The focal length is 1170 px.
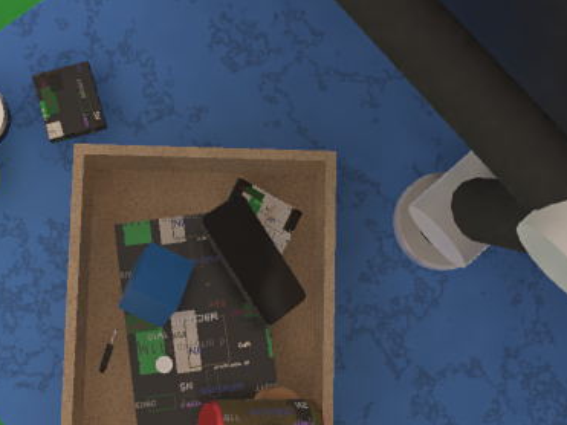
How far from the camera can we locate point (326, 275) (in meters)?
1.331

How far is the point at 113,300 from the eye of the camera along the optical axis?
142.9 cm

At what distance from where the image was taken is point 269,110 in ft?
4.821

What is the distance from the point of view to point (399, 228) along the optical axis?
4.691 ft

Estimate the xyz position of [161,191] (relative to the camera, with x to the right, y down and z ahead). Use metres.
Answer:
(-0.151, -0.026, 1.447)

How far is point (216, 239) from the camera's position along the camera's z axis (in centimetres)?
133.0

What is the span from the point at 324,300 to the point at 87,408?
0.324 meters

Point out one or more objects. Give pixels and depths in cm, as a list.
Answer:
- can (260, 424): 126.3 cm
- phone (252, 259): 134.7 cm

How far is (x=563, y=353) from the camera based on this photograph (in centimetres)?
145.9

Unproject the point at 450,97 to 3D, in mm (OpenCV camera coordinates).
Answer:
(145, -100, 1014)

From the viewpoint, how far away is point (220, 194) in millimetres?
1451

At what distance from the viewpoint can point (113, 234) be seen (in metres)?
1.437
